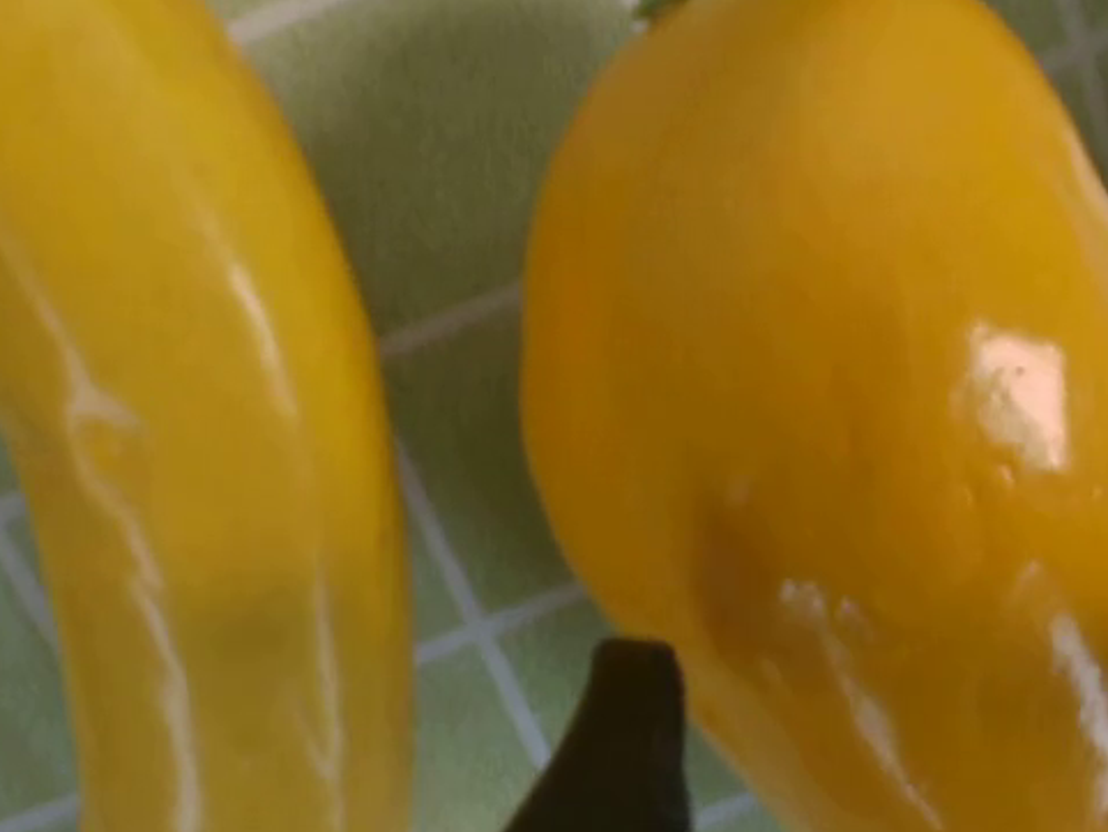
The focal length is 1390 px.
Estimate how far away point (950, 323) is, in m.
0.12
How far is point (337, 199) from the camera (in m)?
0.16
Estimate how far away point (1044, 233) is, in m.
0.12
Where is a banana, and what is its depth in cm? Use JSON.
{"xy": [81, 171], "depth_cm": 12.2}
